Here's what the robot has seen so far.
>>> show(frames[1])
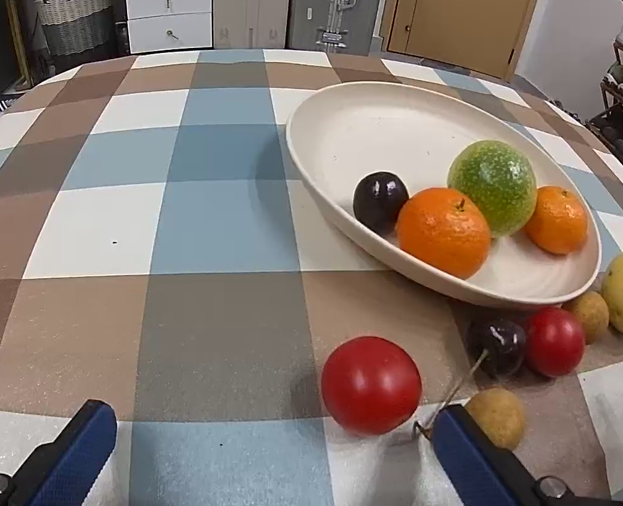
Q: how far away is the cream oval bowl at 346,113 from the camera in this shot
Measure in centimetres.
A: 25.3 cm
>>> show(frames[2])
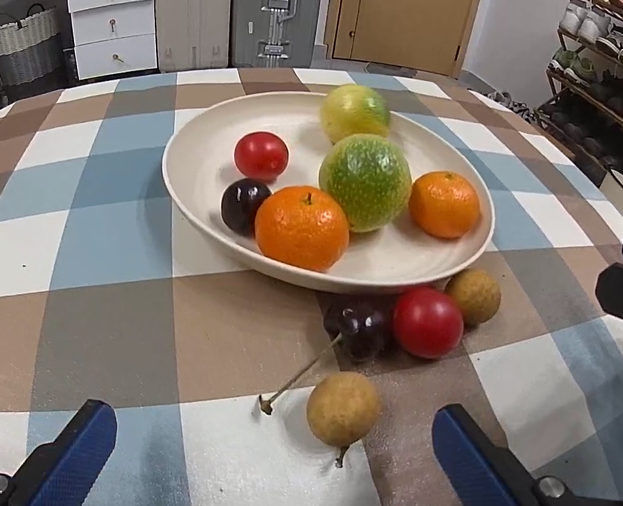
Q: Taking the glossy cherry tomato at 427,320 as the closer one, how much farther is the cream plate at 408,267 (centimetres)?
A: 5.2 cm
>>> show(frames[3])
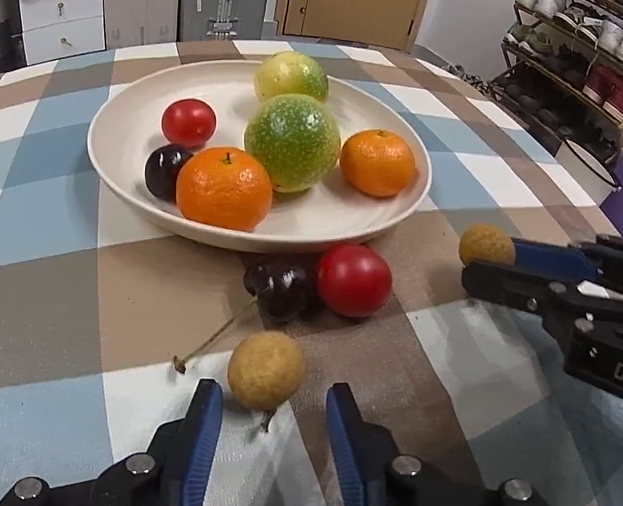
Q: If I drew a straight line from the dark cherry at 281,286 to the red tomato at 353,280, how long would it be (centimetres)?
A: 2.8 cm
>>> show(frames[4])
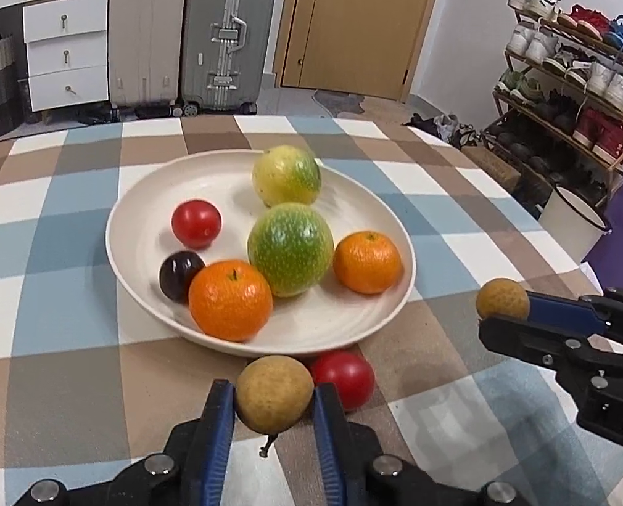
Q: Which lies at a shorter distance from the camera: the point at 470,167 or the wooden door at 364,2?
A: the point at 470,167
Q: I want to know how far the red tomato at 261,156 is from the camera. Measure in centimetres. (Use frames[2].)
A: 21.5 cm
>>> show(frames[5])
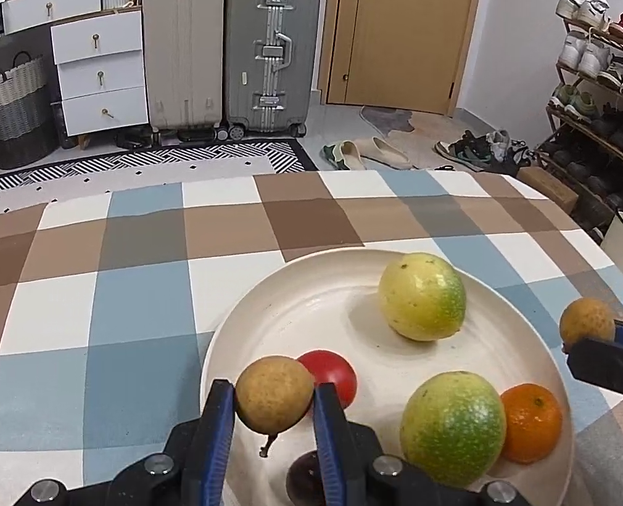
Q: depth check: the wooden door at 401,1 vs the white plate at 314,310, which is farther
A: the wooden door
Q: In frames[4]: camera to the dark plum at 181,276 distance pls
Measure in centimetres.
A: 19.8 cm
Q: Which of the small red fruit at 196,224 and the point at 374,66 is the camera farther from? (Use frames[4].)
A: the point at 374,66
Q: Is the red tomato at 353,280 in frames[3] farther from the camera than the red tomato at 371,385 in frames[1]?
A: yes
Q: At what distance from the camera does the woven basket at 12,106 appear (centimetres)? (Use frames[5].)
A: 116.8 cm
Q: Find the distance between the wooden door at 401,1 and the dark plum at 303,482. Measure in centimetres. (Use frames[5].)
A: 269.2 cm
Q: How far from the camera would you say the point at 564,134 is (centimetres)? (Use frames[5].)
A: 148.1 cm
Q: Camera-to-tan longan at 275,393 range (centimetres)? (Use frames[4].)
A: 11.3 cm
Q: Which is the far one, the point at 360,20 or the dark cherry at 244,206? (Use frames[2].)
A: the point at 360,20
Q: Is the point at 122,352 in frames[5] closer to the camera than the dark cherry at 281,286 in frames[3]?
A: no
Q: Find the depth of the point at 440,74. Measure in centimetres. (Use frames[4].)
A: 258.0 cm
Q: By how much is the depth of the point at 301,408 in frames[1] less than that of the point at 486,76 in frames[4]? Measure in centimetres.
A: 201.1 cm
